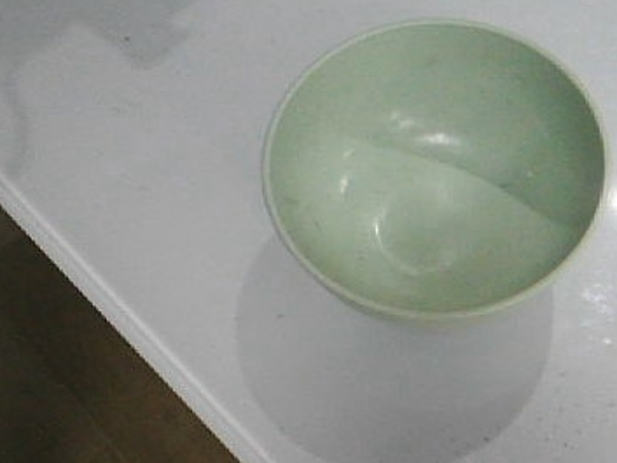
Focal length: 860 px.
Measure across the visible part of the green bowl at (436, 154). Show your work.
Physical size: about 12.3 cm
Opposite edges: (325, 58), (545, 278)
Apparent size = sqrt((545 - 325)^2 + (278 - 58)^2) = 311 px
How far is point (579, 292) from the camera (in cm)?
38.2
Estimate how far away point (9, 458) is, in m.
1.208
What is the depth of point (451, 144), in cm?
38.0
